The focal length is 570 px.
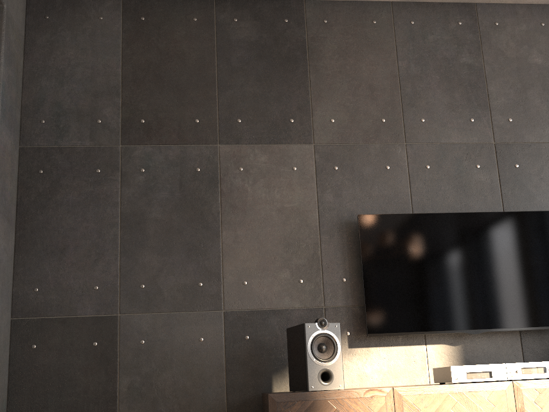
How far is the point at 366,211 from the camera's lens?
3.47m

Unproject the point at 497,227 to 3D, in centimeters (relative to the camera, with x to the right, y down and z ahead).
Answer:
(134, 13, 341)

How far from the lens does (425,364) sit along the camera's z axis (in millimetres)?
3202

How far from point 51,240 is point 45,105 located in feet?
2.74

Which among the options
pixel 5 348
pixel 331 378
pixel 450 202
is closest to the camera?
pixel 331 378

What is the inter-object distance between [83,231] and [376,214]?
1711 mm

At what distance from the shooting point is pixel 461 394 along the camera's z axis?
8.71ft

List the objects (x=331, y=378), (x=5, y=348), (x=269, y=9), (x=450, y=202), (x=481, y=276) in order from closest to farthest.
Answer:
1. (x=331, y=378)
2. (x=5, y=348)
3. (x=481, y=276)
4. (x=450, y=202)
5. (x=269, y=9)

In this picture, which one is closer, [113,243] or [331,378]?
[331,378]

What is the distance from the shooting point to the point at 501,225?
11.2 ft

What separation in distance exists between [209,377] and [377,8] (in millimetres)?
2623

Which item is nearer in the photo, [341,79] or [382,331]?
[382,331]

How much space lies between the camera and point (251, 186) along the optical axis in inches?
136

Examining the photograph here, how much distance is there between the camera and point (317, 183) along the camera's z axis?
11.5 feet

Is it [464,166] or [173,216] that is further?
[464,166]

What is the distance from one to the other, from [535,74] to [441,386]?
7.57 feet

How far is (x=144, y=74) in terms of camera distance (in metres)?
3.63

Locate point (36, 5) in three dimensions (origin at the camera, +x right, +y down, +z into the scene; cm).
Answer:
(-148, -124, 371)

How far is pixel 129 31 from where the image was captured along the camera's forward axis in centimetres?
371

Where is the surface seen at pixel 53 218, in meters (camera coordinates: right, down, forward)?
(-1.28, 0.07, 3.30)

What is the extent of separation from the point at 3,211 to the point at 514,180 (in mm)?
3034

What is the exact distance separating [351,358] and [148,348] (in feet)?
3.78

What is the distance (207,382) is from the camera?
3.08 meters
